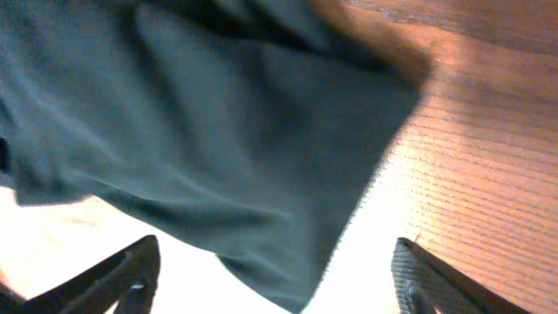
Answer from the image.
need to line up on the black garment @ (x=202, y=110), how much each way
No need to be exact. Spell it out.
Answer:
Left: four centimetres; up: three centimetres
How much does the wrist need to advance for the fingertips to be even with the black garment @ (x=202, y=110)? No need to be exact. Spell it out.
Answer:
Eight centimetres
